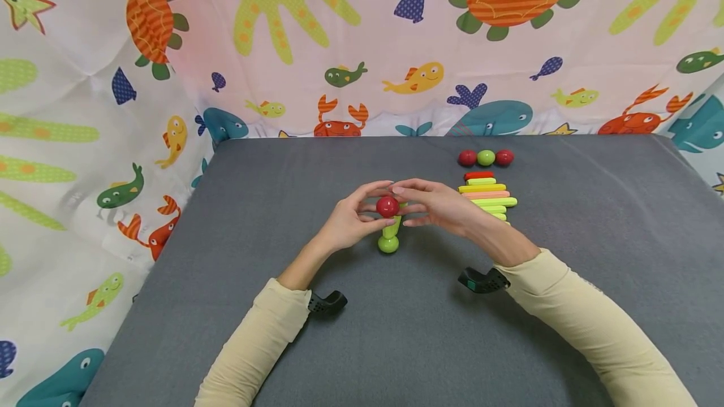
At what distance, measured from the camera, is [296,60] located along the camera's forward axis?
0.515 m

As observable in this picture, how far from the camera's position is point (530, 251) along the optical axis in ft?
1.030

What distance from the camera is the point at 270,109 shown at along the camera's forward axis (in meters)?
0.607

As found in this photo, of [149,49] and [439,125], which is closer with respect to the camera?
[149,49]

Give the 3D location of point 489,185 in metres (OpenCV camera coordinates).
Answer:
(0.246, -0.039, 0.521)

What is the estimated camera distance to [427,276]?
1.438 ft

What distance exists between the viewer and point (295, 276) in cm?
36.3

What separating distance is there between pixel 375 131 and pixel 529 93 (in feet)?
1.039

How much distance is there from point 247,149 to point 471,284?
1.906ft

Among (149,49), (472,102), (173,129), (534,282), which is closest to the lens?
(534,282)

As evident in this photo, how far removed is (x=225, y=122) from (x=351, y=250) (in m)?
0.480

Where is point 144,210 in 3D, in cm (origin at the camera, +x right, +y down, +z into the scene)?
(-36.6, 1.3, 46.5)

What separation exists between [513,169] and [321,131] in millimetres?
431

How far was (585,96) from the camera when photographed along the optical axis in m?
0.533

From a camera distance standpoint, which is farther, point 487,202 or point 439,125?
point 439,125

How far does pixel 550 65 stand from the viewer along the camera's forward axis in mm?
488

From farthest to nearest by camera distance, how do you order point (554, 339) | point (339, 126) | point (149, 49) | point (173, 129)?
1. point (339, 126)
2. point (173, 129)
3. point (149, 49)
4. point (554, 339)

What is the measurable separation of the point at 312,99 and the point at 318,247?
1.248ft

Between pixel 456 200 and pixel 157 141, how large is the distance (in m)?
0.495

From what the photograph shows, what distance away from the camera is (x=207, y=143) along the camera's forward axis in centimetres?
62.2

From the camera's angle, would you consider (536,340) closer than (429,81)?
Yes

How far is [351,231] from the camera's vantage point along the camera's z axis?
387mm

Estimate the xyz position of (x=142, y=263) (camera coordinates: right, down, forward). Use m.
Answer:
(-0.370, 0.113, 0.466)
